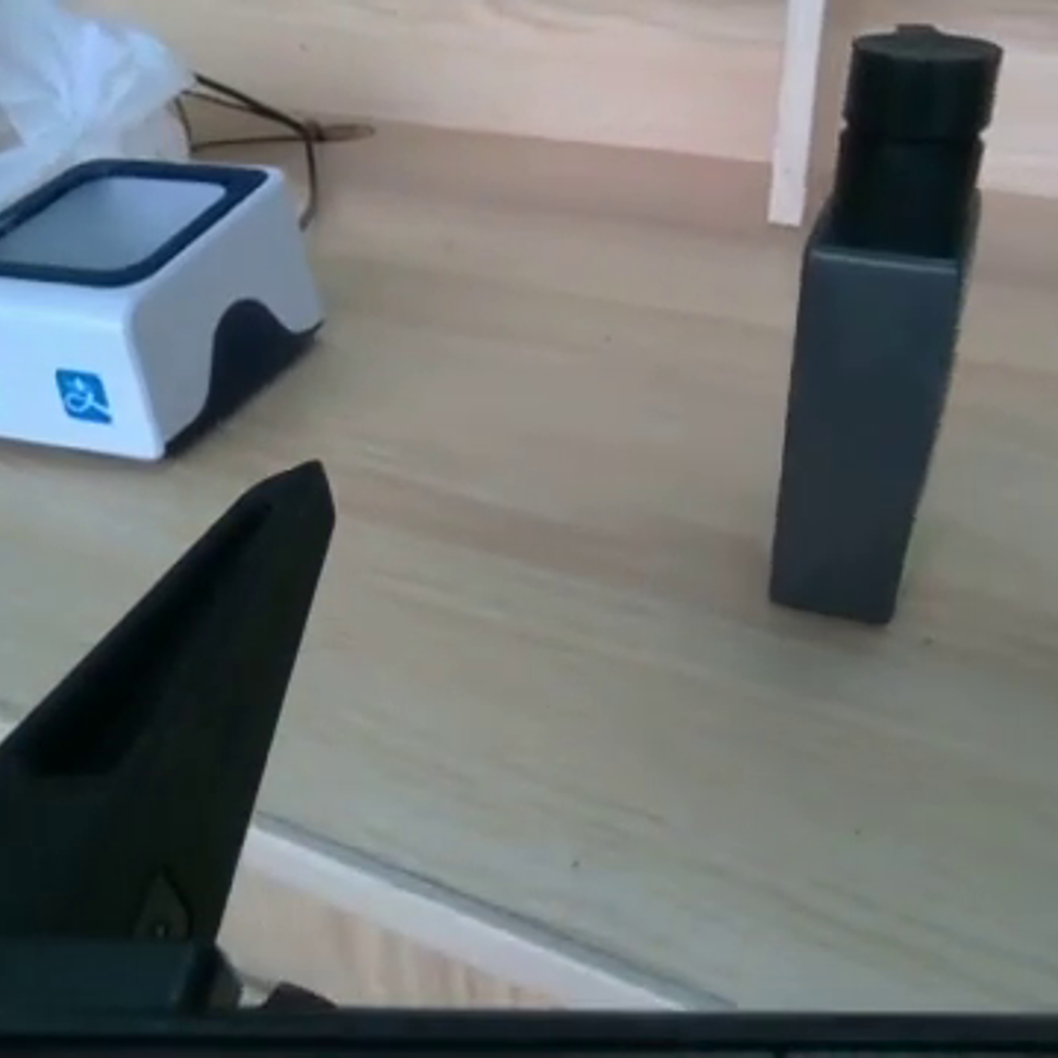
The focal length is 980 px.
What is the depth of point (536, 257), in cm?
47.6
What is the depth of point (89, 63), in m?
0.567
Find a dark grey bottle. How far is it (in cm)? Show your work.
Location: (894, 230)
Opposite edges: (802, 308), (955, 334)
Apparent size = sqrt((955 - 802)**2 + (334 - 308)**2) = 155 px
True size ~ 3.2 cm
Distance = focal length * true size / apparent size = 980 * 3.2 / 155 = 20.2 cm
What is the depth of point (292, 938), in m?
0.234
